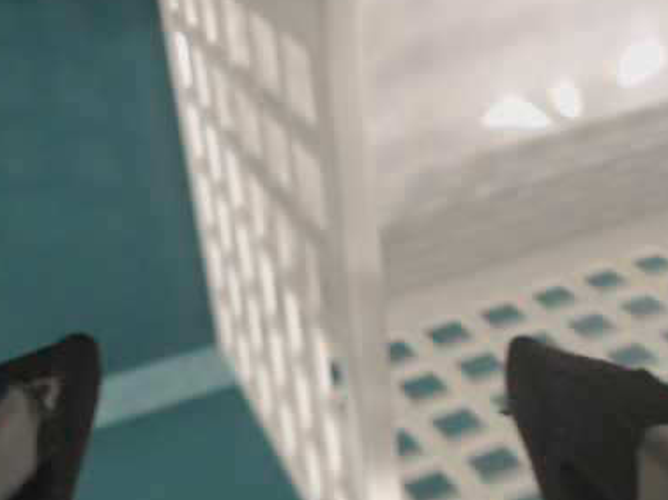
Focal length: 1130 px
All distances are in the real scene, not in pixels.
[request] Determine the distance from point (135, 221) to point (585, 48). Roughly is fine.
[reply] approx. 5 in
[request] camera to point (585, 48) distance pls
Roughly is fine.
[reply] approx. 11 in
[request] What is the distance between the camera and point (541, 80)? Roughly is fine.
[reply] approx. 11 in
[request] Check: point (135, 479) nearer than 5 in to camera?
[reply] nope
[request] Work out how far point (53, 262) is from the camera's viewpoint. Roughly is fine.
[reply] approx. 10 in
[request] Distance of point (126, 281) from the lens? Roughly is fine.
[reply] approx. 10 in
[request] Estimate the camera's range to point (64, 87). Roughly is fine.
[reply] approx. 9 in
